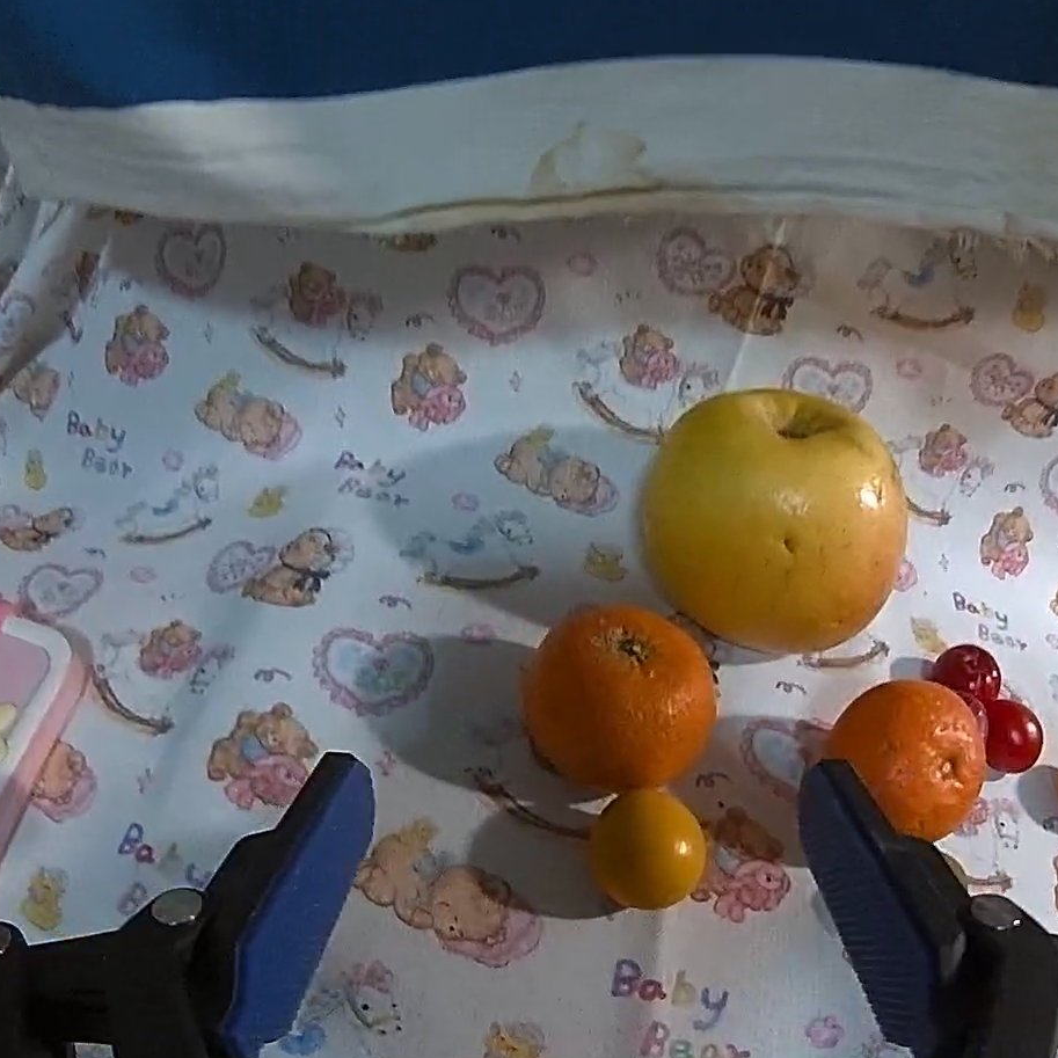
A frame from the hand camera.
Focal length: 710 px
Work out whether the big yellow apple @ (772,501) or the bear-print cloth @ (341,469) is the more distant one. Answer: The bear-print cloth
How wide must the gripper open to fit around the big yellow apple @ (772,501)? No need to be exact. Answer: 0.08 metres
